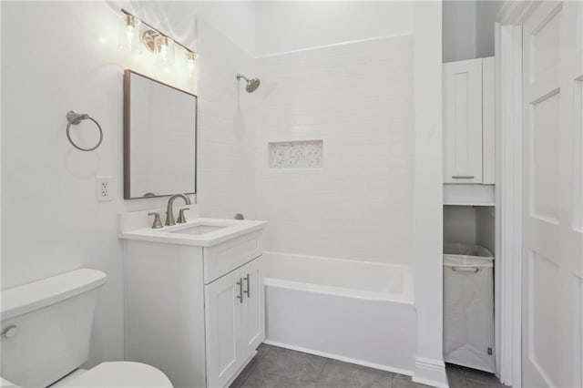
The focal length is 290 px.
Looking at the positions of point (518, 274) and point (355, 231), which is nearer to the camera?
point (518, 274)

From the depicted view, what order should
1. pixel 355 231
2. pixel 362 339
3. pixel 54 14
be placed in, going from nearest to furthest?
1. pixel 54 14
2. pixel 362 339
3. pixel 355 231

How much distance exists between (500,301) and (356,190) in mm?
1345

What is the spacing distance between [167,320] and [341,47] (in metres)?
2.61

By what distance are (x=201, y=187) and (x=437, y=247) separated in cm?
168

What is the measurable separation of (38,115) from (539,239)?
242 cm

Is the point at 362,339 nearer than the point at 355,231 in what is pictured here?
Yes

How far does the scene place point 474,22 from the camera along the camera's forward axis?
2.43 metres

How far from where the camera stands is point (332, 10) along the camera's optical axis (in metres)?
2.79

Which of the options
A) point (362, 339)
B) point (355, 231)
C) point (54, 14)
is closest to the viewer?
point (54, 14)

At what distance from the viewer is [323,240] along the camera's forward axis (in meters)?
2.86

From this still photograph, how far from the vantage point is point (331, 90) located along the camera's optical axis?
9.14 ft

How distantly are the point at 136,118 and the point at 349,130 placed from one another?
179 cm

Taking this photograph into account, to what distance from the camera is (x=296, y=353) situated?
2070 millimetres

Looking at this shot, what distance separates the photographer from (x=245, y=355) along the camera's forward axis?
1.78 meters

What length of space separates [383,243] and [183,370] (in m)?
1.87

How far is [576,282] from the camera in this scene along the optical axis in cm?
119

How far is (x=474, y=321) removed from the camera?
189 cm

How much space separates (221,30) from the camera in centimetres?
249

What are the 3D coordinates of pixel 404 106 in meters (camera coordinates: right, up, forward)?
(0.98, 0.77, 2.55)

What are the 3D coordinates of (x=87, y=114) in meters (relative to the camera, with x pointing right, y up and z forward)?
(-0.99, 0.39, 1.43)

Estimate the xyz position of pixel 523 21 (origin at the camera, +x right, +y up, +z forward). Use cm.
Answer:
(132, 98, 166)
